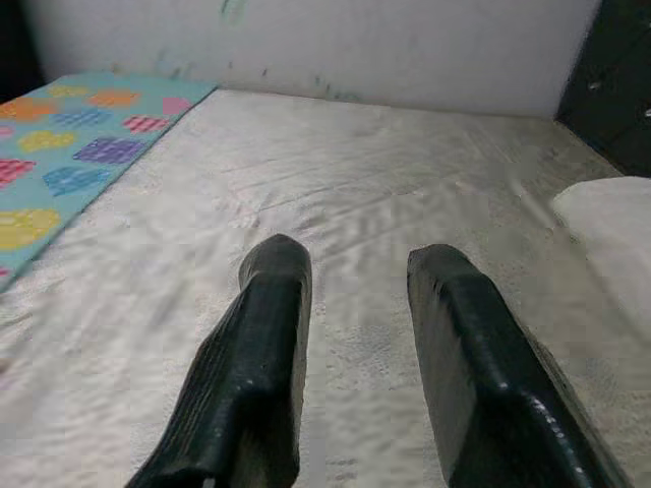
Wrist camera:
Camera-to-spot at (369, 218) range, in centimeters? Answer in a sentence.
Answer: It's 80.0 centimeters away.
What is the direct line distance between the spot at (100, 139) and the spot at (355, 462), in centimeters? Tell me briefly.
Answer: Roughly 93.3 centimeters.
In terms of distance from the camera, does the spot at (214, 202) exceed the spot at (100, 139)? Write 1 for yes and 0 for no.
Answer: 0
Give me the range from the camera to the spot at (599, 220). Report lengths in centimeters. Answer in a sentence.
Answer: It's about 71.8 centimeters away.
